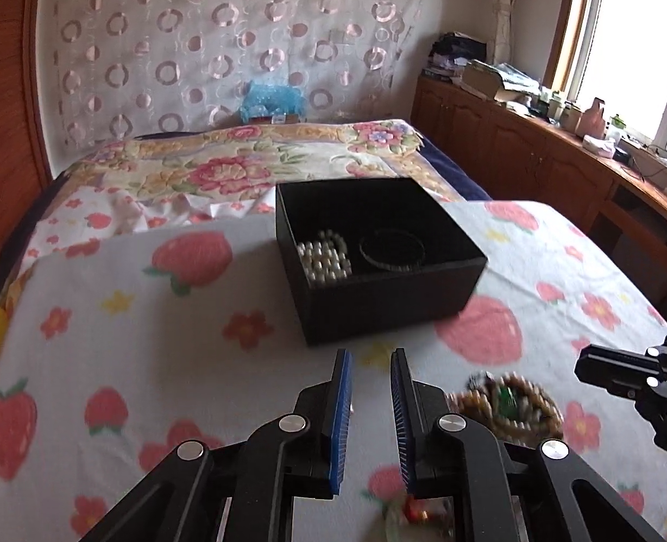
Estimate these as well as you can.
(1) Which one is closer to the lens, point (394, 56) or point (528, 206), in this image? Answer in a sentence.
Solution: The nearer one is point (528, 206).
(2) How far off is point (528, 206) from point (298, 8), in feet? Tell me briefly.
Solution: Somewhere around 6.1 feet.
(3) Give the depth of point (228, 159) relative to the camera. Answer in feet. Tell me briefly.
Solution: Approximately 3.6 feet.
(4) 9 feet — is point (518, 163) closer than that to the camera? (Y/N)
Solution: Y
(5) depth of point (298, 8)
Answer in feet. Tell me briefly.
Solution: About 4.9 feet.
